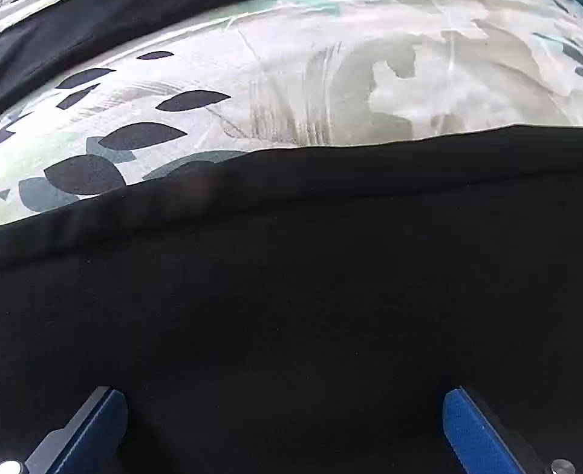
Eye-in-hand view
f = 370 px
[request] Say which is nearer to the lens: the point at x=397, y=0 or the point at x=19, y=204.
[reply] The point at x=19, y=204.
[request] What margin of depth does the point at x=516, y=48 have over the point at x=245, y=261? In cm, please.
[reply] 7.3 cm.
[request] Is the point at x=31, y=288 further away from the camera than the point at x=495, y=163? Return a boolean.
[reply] False
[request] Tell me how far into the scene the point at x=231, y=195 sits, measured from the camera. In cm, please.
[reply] 12.5 cm.
